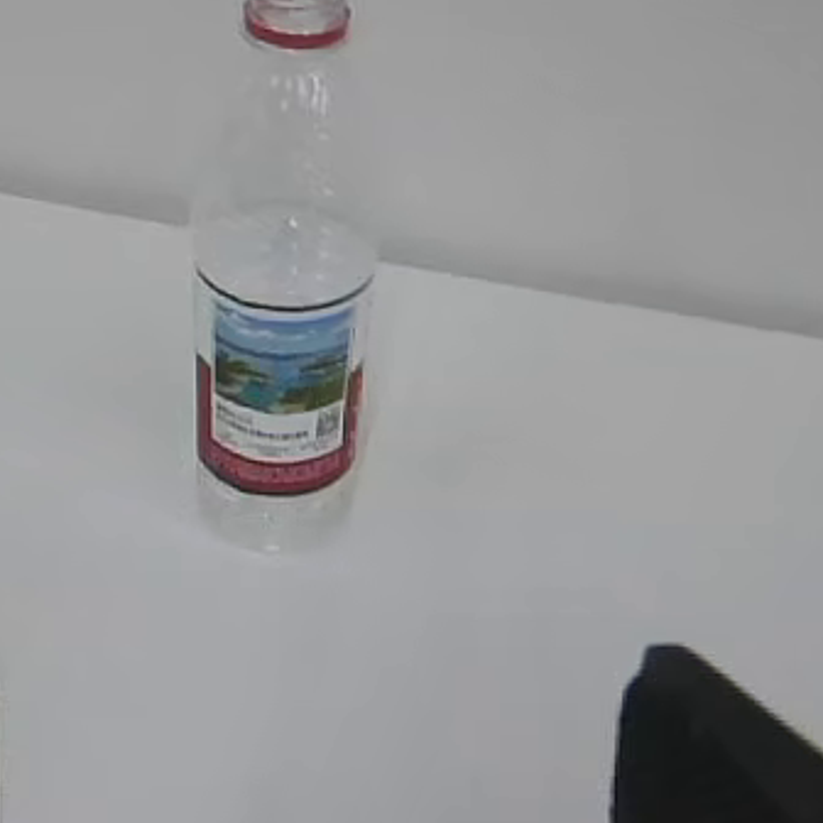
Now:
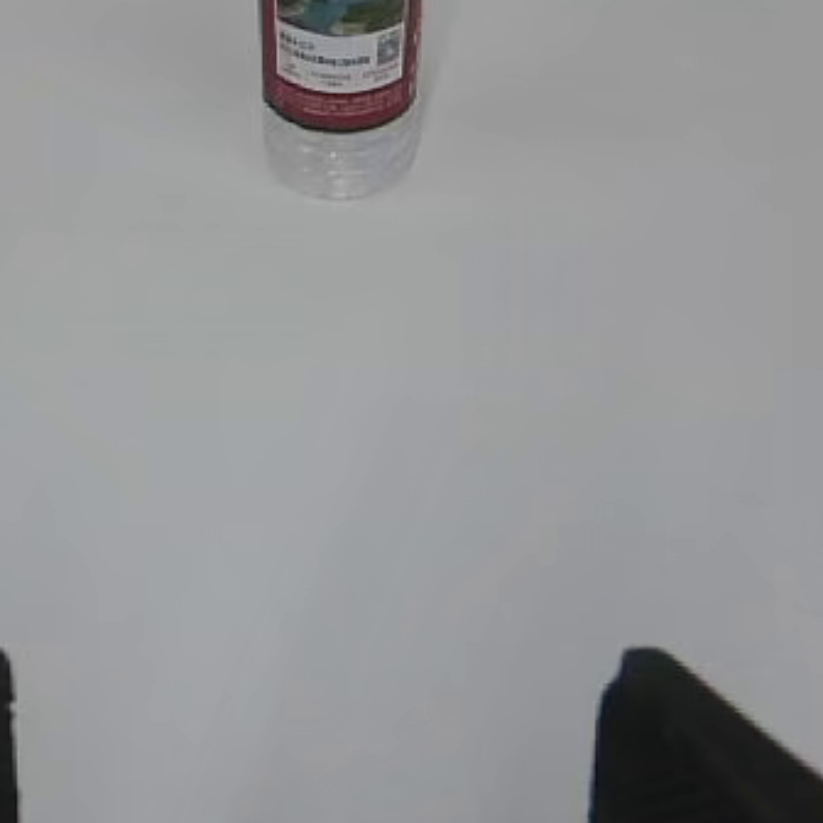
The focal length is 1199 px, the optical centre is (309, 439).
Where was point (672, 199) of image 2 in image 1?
[615, 560]
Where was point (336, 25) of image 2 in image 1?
[275, 405]
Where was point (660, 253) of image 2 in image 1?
[606, 624]
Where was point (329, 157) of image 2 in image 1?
[266, 516]
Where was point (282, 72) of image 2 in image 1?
[218, 438]
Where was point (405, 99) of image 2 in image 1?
[344, 463]
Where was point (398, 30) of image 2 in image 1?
[337, 406]
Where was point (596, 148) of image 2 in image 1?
[537, 499]
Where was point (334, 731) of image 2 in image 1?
out of view
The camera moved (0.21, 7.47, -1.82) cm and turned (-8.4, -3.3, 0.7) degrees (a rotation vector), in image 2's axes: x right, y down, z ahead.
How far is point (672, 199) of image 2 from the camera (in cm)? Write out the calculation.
In image 1: (615, 560)
Lens distortion: small
With the camera's turn undone = (615, 560) rotated by (8.4, 3.3, -0.7) degrees = (689, 380)
Shift in y = 380 - 199 = 181 px
Pixels from centre = 380 - 439 = -59 px
Depth = (focal length · move down - pixels from centre · move ahead) / shift = (1199 · 7.47 - (-59) · (-1.82)) / 181 = (8956.53 - 107.38) / 181 = 8849.15 / 181 = 48.9 cm
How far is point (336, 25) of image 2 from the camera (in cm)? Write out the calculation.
In image 1: (275, 405)
Lens distortion: small
With the camera's turn undone = (275, 405) rotated by (8.4, 3.3, -0.7) degrees = (343, 227)
Shift in y = 227 - 25 = 202 px
Pixels from centre = 227 - 439 = -212 px
Depth = (focal length · move down - pixels from centre · move ahead) / shift = (1199 · 7.47 - (-212) · (-1.82)) / 202 = (8956.53 - 385.84) / 202 = 8570.69 / 202 = 42.4 cm
